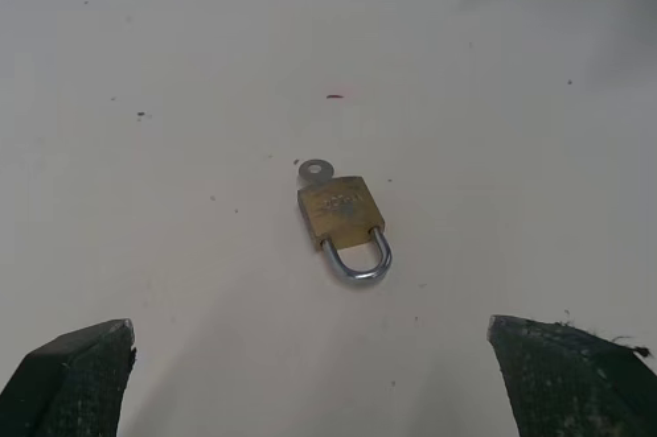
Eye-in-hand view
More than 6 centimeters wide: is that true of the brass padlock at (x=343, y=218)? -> Nope
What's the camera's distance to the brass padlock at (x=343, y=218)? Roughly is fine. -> Approximately 17 centimeters
